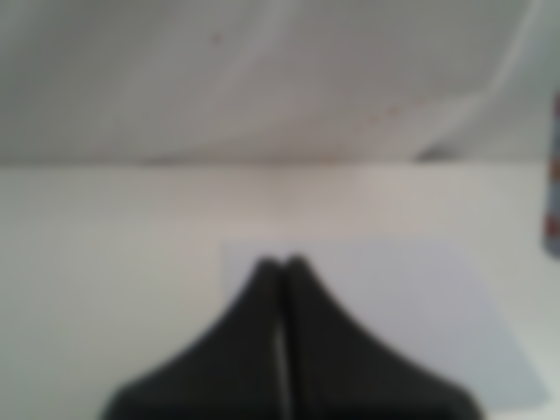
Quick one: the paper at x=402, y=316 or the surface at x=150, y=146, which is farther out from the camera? The surface at x=150, y=146
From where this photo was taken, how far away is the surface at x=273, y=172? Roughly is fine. 64cm
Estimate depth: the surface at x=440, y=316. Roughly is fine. 49cm
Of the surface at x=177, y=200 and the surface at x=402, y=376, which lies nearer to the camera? The surface at x=402, y=376
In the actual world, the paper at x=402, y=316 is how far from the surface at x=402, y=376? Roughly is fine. 45cm
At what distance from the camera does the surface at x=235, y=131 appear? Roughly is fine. 59cm
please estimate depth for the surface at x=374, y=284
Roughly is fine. 51cm
